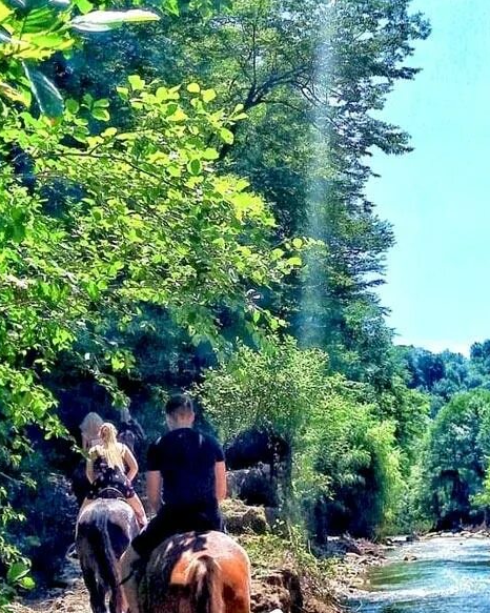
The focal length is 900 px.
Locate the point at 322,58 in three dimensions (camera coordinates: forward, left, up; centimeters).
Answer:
(2650, -230, 735)

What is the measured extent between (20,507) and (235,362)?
423 inches

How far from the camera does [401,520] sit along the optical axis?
241 feet

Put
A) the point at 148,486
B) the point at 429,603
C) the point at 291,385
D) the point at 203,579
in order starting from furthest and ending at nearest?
the point at 291,385 > the point at 429,603 > the point at 148,486 > the point at 203,579

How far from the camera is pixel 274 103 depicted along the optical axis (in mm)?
25996

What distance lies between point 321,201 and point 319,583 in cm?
1148

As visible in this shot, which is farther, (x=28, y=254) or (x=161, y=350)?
(x=161, y=350)

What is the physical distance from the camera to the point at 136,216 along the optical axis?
15.4 feet

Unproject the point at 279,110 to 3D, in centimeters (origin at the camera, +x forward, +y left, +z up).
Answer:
(2599, -100, 566)

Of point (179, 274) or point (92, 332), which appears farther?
point (92, 332)

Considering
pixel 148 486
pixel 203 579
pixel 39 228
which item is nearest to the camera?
pixel 39 228

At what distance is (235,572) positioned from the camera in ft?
18.3

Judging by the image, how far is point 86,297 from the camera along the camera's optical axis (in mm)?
4791

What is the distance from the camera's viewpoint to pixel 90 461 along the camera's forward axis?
10359 millimetres

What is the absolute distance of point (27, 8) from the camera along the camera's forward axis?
4.58 feet

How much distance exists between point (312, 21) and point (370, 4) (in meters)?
2.78

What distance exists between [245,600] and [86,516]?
16.2 feet

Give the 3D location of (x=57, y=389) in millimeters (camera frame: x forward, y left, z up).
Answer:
(15982, 3244, -1439)

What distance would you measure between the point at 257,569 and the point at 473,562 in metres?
24.0

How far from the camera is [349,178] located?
3168 cm

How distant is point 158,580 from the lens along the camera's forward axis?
5.69 m

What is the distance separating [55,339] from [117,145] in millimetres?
1025

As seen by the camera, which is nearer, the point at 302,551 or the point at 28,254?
the point at 28,254
